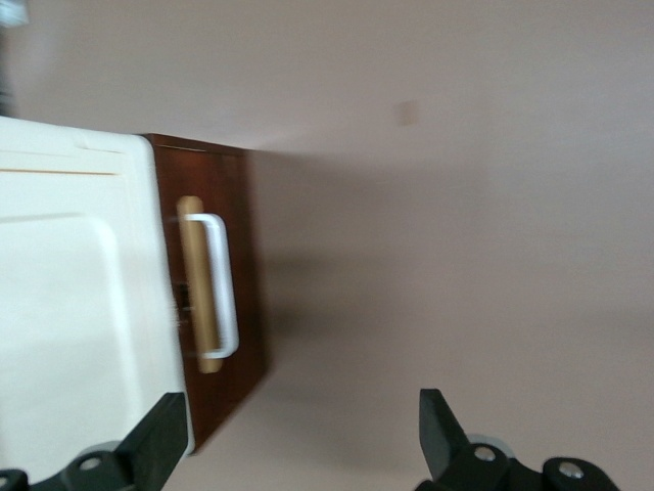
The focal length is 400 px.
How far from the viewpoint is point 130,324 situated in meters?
0.356

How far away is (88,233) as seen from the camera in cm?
31.9

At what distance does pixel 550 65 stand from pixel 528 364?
0.369 metres

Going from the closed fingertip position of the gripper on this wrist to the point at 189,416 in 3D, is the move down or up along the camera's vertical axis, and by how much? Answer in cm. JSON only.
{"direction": "down", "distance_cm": 12.7}

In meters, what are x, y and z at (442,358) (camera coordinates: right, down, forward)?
(0.157, 0.150, 0.551)

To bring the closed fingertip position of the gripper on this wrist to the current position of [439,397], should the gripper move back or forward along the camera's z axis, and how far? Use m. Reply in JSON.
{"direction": "back", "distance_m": 0.026}

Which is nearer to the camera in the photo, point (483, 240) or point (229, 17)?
point (483, 240)

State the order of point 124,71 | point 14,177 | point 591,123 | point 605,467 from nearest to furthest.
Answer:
1. point 14,177
2. point 591,123
3. point 605,467
4. point 124,71

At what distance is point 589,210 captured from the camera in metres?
0.469

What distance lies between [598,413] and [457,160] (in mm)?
374

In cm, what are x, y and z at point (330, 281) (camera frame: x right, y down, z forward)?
(0.1, 4.4, 57.6)

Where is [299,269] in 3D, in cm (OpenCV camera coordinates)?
(-4.4, 2.7, 58.6)

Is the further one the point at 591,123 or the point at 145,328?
the point at 591,123

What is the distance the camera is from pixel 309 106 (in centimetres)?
53.7

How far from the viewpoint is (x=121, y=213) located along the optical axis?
35.1cm

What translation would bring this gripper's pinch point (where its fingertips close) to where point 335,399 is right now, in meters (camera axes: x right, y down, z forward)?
(0.021, 0.176, 0.446)

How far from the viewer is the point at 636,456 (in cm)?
50.6

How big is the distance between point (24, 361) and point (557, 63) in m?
0.581

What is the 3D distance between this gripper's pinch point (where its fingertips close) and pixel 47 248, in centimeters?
23.6

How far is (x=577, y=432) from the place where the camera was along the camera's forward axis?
1.706 ft

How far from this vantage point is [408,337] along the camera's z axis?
0.559m

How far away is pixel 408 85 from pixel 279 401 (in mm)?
506

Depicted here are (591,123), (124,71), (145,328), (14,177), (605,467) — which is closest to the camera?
(14,177)

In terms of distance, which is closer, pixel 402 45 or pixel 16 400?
pixel 16 400

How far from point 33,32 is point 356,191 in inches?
23.17

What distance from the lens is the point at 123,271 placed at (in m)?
0.351

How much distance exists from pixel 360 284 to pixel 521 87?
31.8 centimetres
